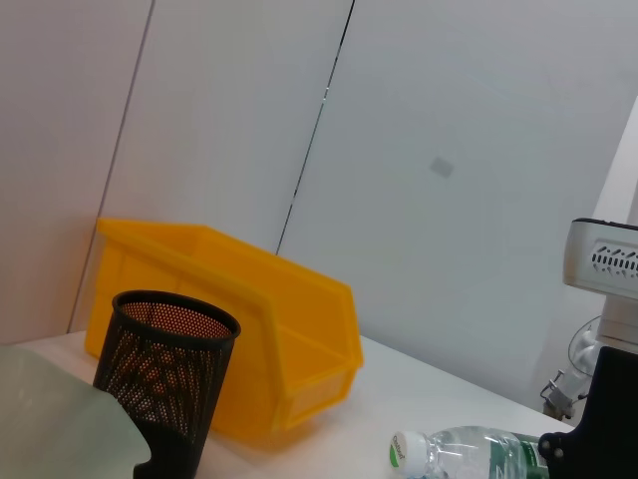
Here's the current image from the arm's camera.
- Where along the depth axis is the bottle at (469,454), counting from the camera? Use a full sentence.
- Seen from the camera, the bottle at (469,454) lies at a depth of 47.1 cm.
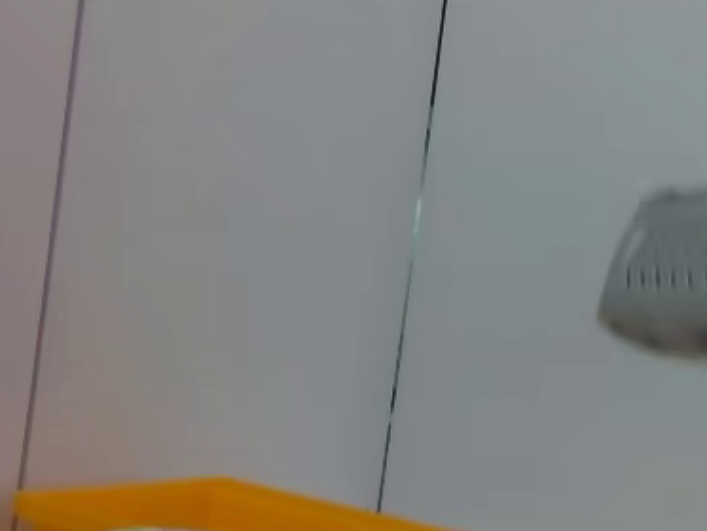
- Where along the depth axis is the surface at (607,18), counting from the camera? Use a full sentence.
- Seen from the camera, the surface at (607,18) lies at a depth of 88.3 cm.
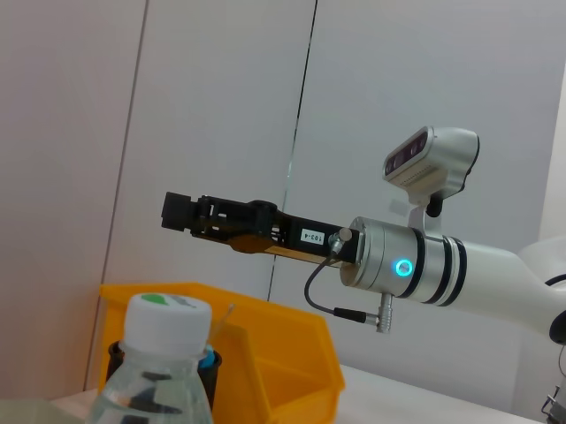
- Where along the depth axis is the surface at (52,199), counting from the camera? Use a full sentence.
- Seen from the camera, the surface at (52,199) lies at a depth of 49.7 cm.
